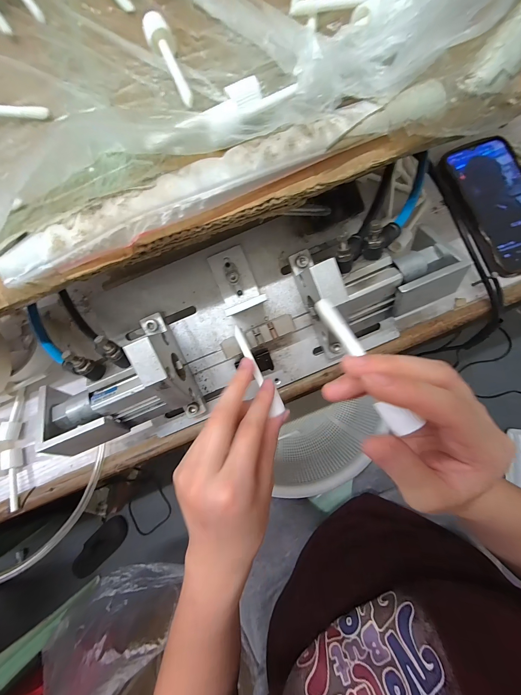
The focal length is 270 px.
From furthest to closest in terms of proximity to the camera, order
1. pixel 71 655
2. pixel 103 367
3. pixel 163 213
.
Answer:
pixel 71 655 > pixel 103 367 > pixel 163 213

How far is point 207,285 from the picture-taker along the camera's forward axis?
0.267 metres

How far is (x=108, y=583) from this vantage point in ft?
1.880

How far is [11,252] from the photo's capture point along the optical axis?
17.0cm

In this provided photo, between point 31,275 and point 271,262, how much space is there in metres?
0.189

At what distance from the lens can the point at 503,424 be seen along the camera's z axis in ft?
3.099

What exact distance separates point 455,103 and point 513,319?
120.4cm

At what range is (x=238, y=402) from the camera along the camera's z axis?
194 mm

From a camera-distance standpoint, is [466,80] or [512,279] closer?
[466,80]

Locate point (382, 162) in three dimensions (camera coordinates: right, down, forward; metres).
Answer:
(0.080, -0.122, 0.176)

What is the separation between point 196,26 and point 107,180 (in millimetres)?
149

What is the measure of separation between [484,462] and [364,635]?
0.207 m

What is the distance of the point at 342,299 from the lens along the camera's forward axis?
210 mm

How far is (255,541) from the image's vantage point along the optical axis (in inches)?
7.30

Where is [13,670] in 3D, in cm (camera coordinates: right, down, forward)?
(-61.7, 80.8, 66.8)

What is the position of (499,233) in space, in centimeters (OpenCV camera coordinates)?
(27.0, -12.9, 30.2)

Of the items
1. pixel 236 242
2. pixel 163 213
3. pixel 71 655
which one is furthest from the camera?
pixel 71 655

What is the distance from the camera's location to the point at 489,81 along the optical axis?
0.526ft

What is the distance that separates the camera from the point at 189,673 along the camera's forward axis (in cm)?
21.5

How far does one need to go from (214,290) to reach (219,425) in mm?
140

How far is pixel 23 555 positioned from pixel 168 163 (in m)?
1.398

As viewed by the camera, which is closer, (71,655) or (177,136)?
(177,136)

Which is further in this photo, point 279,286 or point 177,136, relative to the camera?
point 279,286
